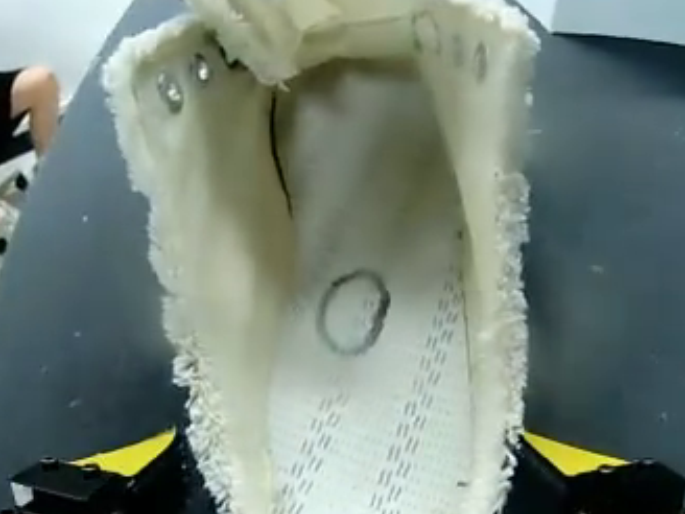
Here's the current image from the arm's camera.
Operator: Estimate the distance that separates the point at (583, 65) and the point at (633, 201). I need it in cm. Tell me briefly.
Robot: My estimate is 12.1 centimetres.
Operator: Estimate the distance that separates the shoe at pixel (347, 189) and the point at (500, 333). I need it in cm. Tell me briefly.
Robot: My estimate is 10.9 centimetres.
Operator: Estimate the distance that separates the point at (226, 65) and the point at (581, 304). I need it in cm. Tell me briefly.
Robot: My estimate is 15.0 centimetres.
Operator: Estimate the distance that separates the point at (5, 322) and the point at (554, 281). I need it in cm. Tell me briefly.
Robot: My estimate is 25.5 centimetres.
